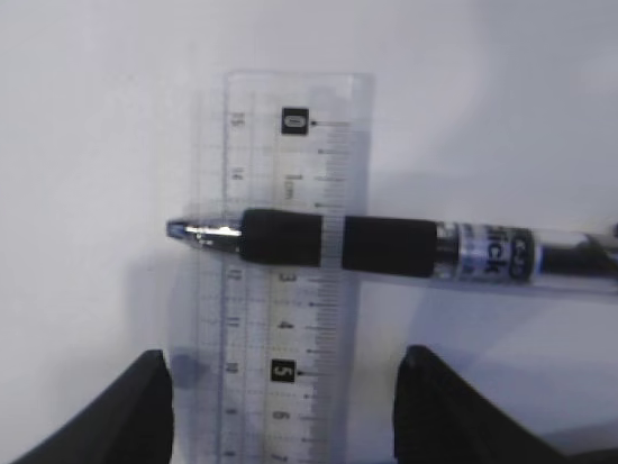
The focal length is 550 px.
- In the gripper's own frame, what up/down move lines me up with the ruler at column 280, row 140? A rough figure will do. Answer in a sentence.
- The TCP, moving up or down in the tool frame to center on the ruler at column 280, row 140, needs to go 5 centimetres up.
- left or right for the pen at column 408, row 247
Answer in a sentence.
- Horizontally, the pen at column 408, row 247 is offset from the gripper to the right.
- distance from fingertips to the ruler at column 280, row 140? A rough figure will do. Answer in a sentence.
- Measured from the fingertips, the ruler at column 280, row 140 is 5 centimetres away.
